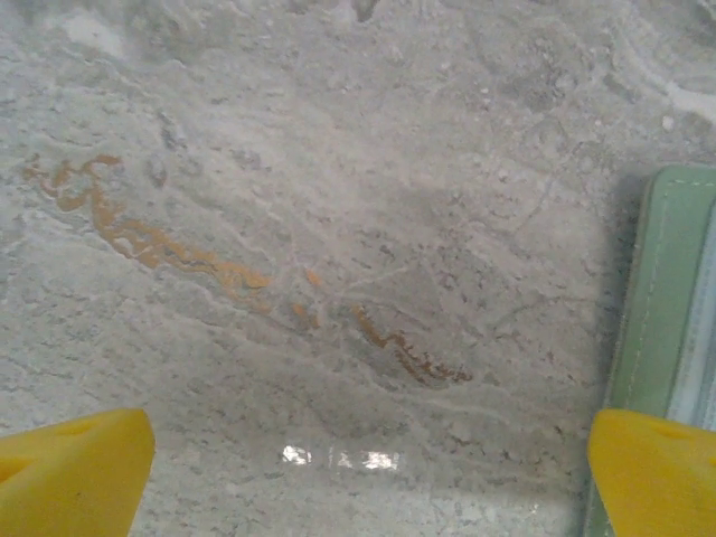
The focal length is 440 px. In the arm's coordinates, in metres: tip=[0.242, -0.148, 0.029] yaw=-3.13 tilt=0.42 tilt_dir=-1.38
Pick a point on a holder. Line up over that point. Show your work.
Holder: pixel (671, 292)
Spot straight below the gripper: (374, 408)
Offset right in the image ~ 0.063 m
Offset up in the image ~ 0.030 m
Image right, in the arm's axes = (cos(yaw), sin(yaw)) = (cos(-3.13), sin(-3.13)) = (-1.000, -0.012)
Image up, in the arm's axes = (-sin(yaw), cos(yaw)) = (0.012, -1.000)
Move = offset right * image right + offset up * image up = 0.063 * (-1.000, -0.012) + 0.030 * (0.012, -1.000) = (-0.063, -0.031) m
Target = tip + move = (0.242, -0.148) + (-0.063, -0.031) = (0.179, -0.179) m
Distance to move = sqrt((-0.063)**2 + (-0.031)**2) = 0.070 m
Lined up to begin with (within 0.02 m)? 0.070 >= 0.02, so no
